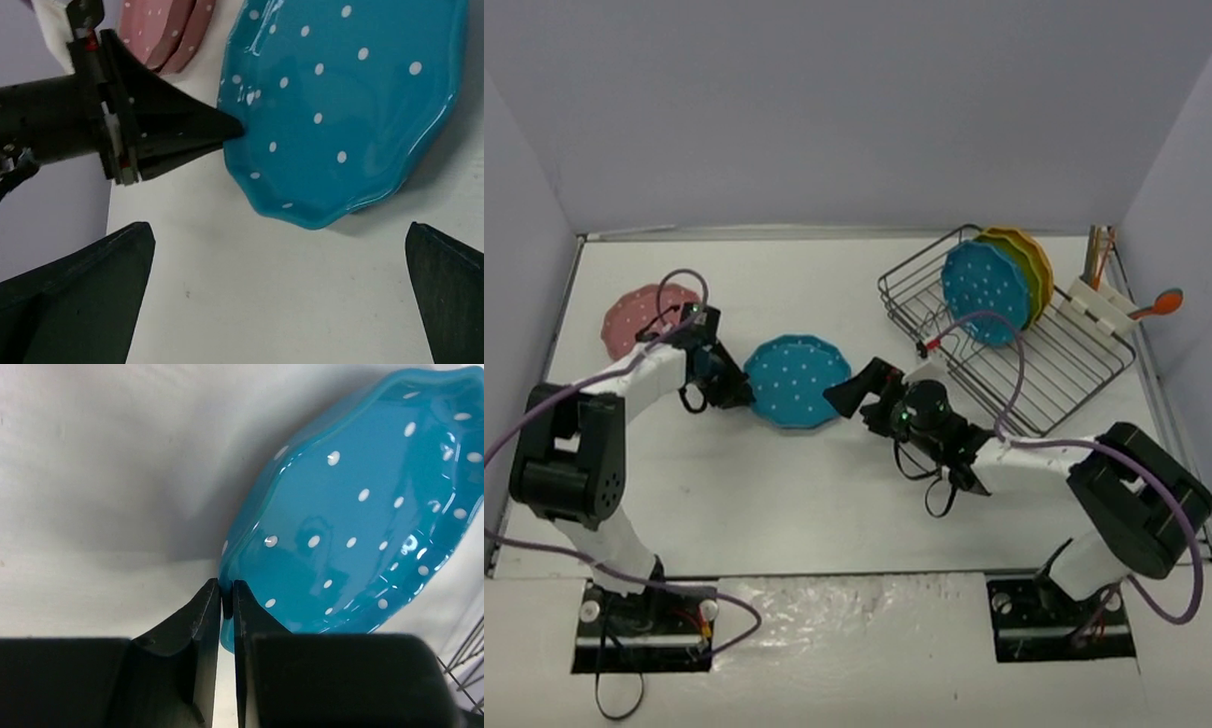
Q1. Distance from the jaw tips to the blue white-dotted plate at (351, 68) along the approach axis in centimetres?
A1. 13.1 centimeters

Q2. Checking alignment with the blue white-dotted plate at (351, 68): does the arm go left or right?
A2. right

